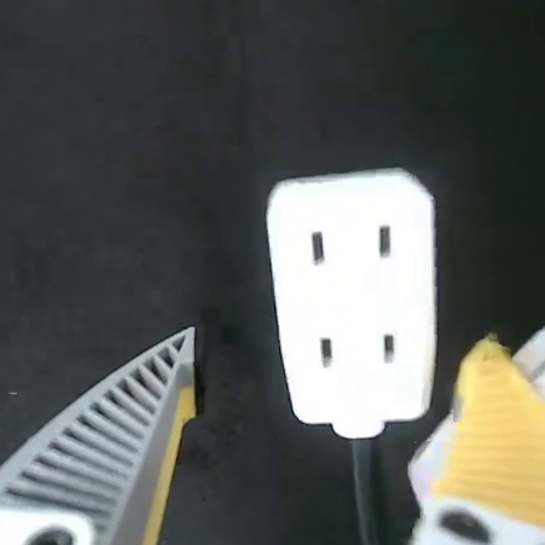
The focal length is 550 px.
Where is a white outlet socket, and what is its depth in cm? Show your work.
Position in the image: (352, 236)
Endpoints: (277, 312), (434, 297)
Apparent size = √((434 − 277)² + (312 − 297)²) = 158 px
Real size ≈ 2.9 cm
Distance from the camera = focal length × real size / apparent size = 550 × 2.9 / 158 = 10.1 cm
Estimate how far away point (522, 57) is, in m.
0.110
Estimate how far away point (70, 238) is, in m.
0.129
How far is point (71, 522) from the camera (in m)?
0.073
